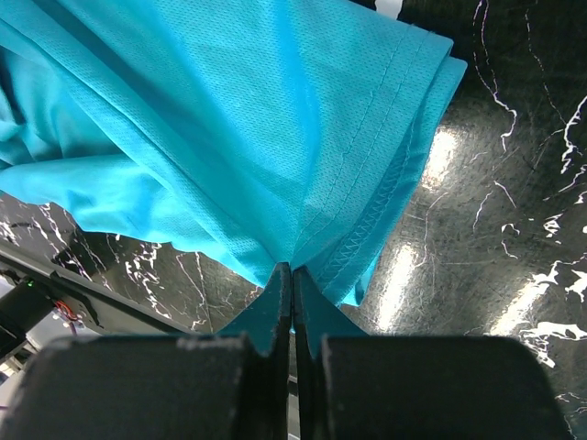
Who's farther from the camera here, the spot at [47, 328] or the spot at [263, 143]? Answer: The spot at [47, 328]
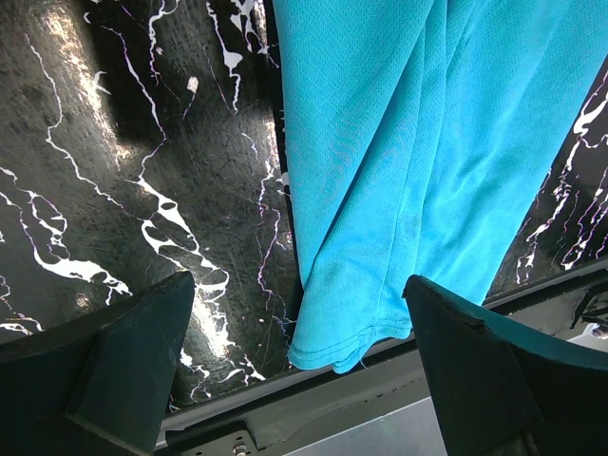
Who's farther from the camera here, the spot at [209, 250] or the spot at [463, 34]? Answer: The spot at [209, 250]
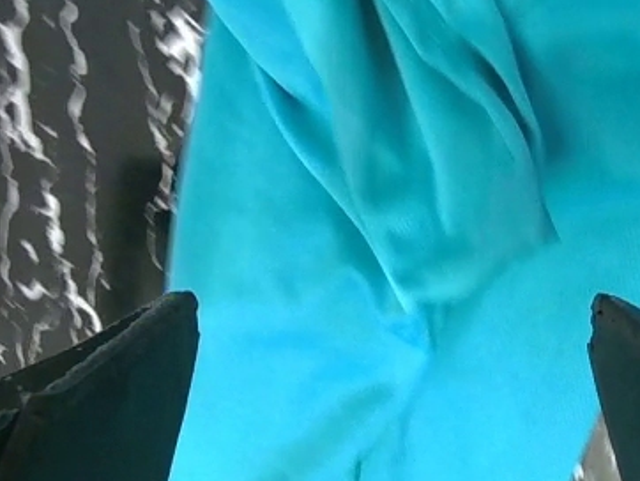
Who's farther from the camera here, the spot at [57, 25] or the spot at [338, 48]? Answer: The spot at [57, 25]
